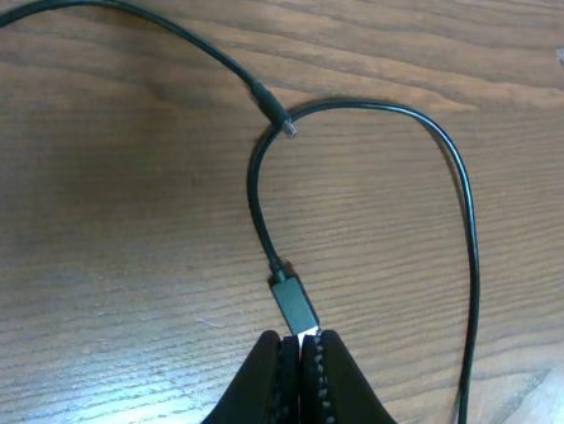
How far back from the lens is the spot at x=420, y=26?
26.2 centimetres
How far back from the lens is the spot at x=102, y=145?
18.6 centimetres
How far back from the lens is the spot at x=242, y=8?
21.8 centimetres
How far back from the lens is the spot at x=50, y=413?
16.8 centimetres
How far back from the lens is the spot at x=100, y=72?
18.9 centimetres
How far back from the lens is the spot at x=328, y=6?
23.8 centimetres
